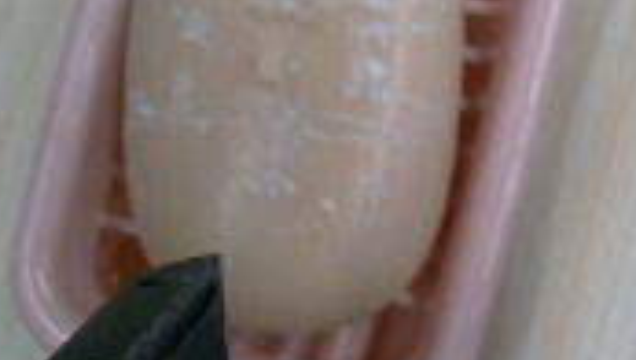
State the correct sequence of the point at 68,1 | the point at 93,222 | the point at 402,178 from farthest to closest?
the point at 68,1, the point at 93,222, the point at 402,178

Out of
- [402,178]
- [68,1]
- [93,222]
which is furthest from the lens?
[68,1]

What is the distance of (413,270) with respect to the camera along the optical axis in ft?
0.447

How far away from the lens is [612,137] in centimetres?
16.4

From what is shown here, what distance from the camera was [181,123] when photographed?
0.443 ft

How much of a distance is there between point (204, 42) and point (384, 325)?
60 millimetres

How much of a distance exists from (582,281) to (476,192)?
0.042 meters

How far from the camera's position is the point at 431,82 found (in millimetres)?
132

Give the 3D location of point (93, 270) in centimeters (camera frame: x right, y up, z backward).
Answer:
(-4.2, -1.7, -15.7)

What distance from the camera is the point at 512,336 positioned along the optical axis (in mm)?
162

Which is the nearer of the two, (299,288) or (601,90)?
(299,288)

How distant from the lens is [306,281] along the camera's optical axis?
0.430 ft

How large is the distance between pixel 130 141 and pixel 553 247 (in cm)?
8.6

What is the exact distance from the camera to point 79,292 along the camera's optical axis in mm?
152

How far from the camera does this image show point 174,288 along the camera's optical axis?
90mm

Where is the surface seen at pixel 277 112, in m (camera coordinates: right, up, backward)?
(-0.006, 0.011, -0.131)

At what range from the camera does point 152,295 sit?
0.089 m

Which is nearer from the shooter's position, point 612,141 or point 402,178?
point 402,178

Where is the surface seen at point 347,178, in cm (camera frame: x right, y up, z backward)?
(0.5, 0.0, -12.9)

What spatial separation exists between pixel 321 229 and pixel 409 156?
19 millimetres

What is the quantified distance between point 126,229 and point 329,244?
5.1 centimetres

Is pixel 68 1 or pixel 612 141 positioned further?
pixel 68 1
